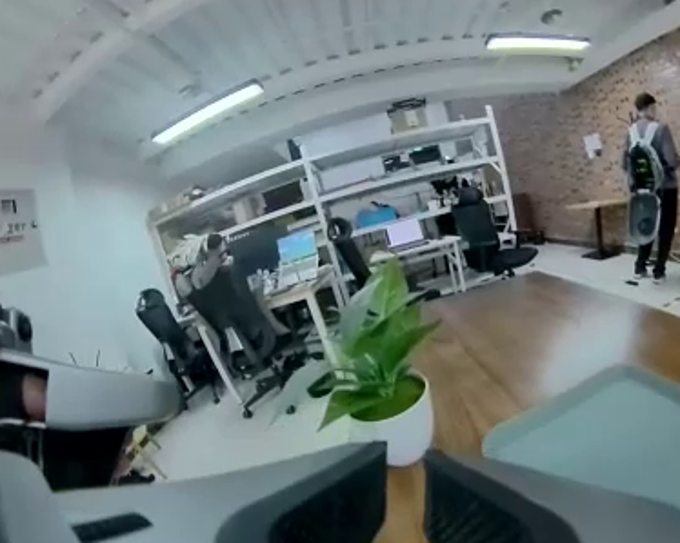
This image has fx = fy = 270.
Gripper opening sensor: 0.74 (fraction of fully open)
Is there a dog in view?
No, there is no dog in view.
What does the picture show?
A workshop-like office with desks, laptops, black chairs and white shelves, a potted plant on a wooden table in front, and a person with a backpack near a brick wall.
Relative to the camera, is pixel (248, 393) farther off than pixel (520, 462)?
yes
How much distance lies between pixel (520, 462) and the white pot at (406, 422), point to point, in m? Number only.
0.13
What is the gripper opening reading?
The gripper opening reads 0.74 of fully open.
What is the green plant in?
A white pot
what depth is the white pot at (406, 422) at
Report lengths in m. Number only.
0.25
how far is pixel (250, 78) from pixel (248, 393) in real life
Report lengths in m. Number only.
3.24
